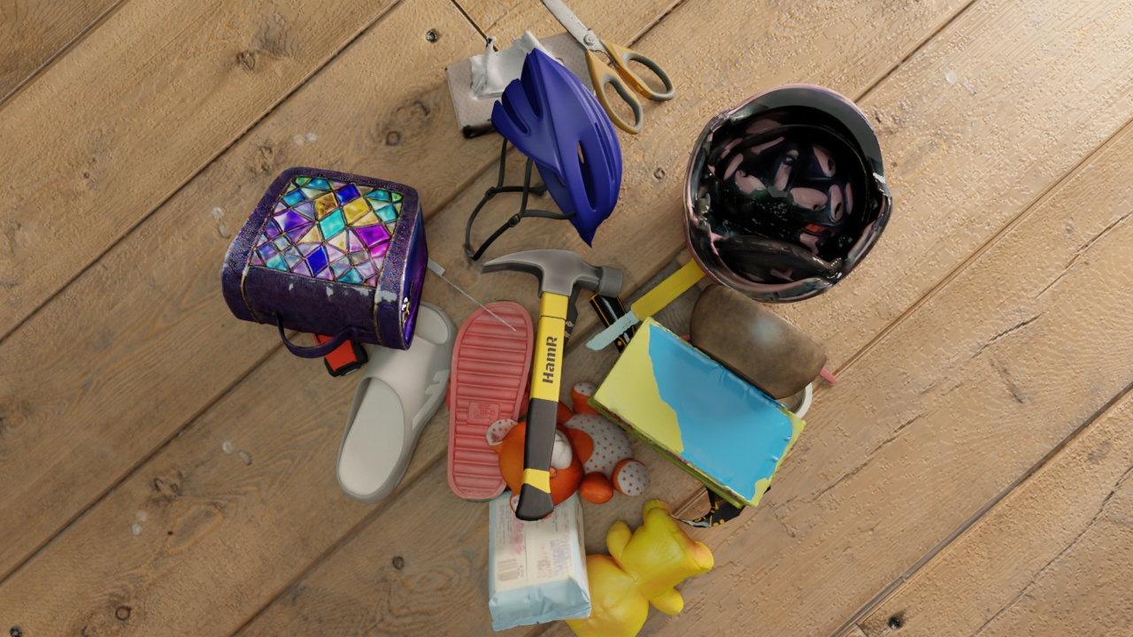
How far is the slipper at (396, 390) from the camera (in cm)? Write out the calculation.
Opposite edges: (435, 306), (353, 499)
Real span across the view ≈ 26.0 cm
Apparent span = √((435 − 353)² + (499 − 306)²) = 210 px
Focal length ≈ 810 px
Distance = focal length × real span / apparent span = 810 × 26.0 / 210 = 100.3 cm
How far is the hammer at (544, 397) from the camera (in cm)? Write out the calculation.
Opposite edges: (514, 253), (548, 515)
Real span across the view ≈ 29.9 cm
Apparent span = √((548 − 514)² + (515 − 253)²) = 264 px
Distance = focal length × real span / apparent span = 810 × 29.9 / 264 = 91.7 cm
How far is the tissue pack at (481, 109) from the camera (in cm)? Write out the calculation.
Opposite edges: (451, 102), (586, 65)
Real span across the view ≈ 17.8 cm
Apparent span = √((586 − 451)² + (102 − 65)²) = 140 px
Distance = focal length × real span / apparent span = 810 × 17.8 / 140 = 103.0 cm
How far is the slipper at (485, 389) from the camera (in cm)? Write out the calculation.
Opposite edges: (500, 301), (472, 501)
Real span across the view ≈ 25.1 cm
Apparent span = √((500 − 472)² + (501 − 301)²) = 202 px
Distance = focal length × real span / apparent span = 810 × 25.1 / 202 = 100.6 cm
